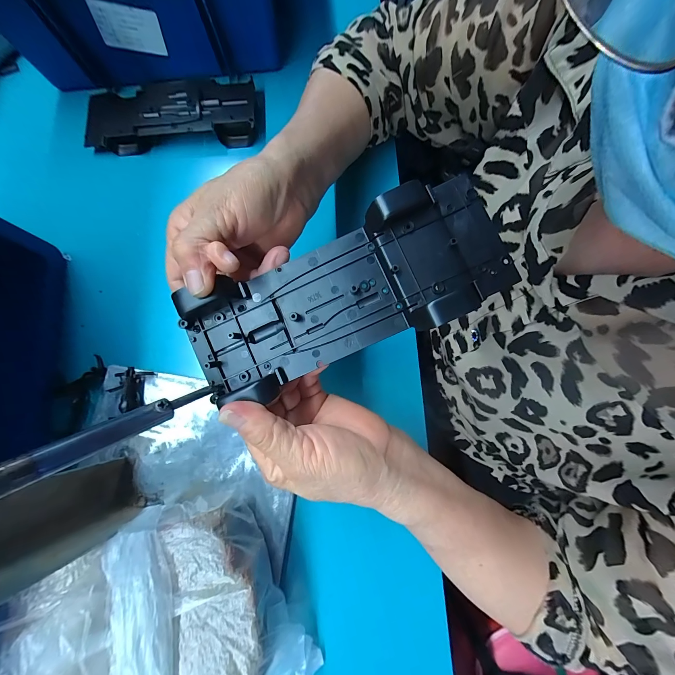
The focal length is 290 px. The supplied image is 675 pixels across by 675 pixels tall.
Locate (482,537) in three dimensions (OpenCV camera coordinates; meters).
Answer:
(0.099, 0.137, 0.199)

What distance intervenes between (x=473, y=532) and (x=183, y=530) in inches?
7.96

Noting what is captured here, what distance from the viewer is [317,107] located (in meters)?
0.227

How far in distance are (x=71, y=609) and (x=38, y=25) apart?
509 mm

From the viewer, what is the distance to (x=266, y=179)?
6.92 inches

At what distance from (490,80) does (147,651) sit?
450 mm

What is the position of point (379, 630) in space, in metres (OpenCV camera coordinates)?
(0.086, 0.603, 0.597)

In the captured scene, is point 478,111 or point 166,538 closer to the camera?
point 166,538

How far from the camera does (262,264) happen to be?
0.187 metres

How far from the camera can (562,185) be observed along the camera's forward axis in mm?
172

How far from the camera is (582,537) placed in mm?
210

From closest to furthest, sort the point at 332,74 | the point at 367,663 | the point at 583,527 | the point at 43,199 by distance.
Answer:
the point at 583,527, the point at 332,74, the point at 43,199, the point at 367,663

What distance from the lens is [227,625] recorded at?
7.63 inches

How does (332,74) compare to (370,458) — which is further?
(332,74)

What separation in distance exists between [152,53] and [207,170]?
0.420 ft

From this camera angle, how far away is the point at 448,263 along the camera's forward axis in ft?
0.556

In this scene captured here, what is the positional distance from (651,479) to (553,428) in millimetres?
57

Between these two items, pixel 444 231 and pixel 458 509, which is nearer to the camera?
pixel 444 231

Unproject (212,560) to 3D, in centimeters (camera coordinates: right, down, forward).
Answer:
(-8.8, 15.5, 20.3)

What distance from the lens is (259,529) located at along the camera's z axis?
24.2cm

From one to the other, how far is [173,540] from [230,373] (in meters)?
0.131

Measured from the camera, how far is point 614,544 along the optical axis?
0.620 feet

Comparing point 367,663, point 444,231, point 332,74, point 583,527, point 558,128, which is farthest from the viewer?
point 367,663
